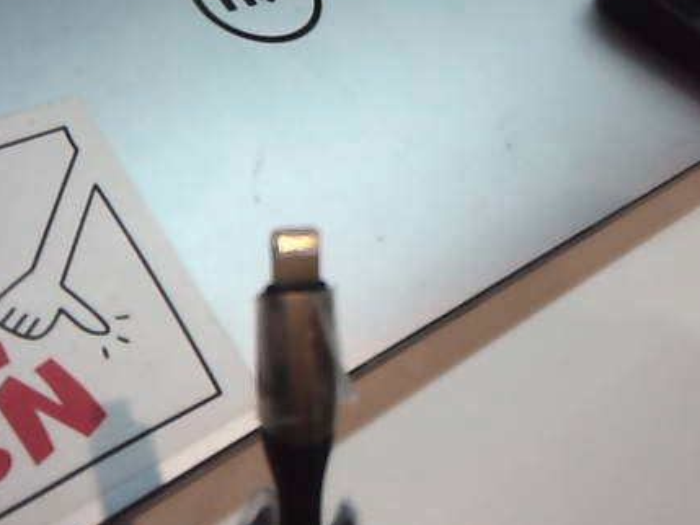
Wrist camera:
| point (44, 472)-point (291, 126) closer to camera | point (44, 472) |
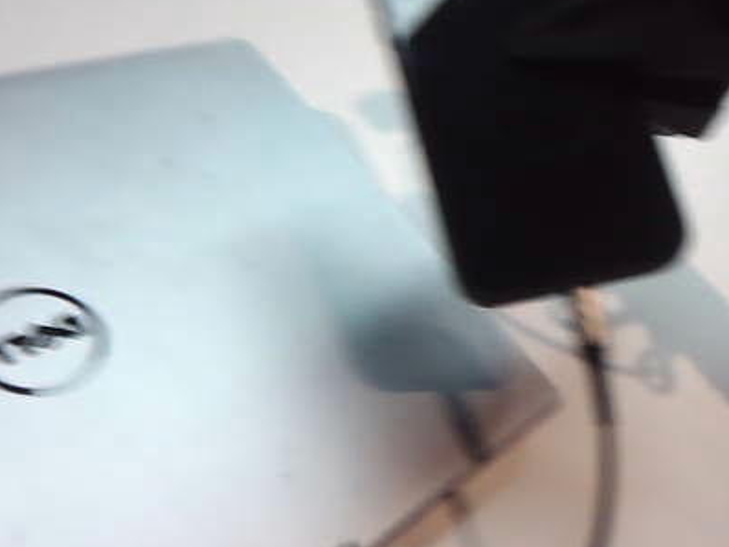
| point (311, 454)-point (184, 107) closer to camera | point (311, 454) |
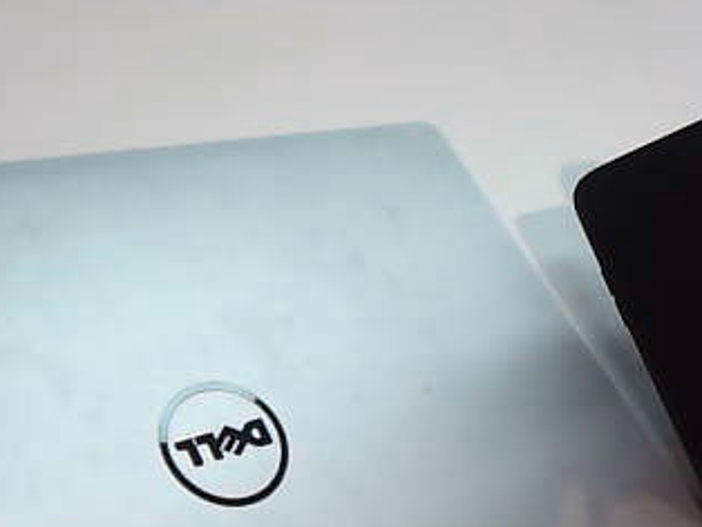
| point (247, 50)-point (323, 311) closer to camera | point (323, 311) |
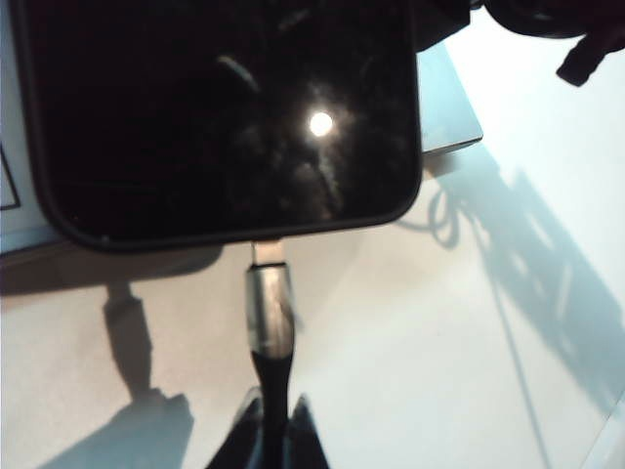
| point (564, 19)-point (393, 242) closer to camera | point (564, 19) |
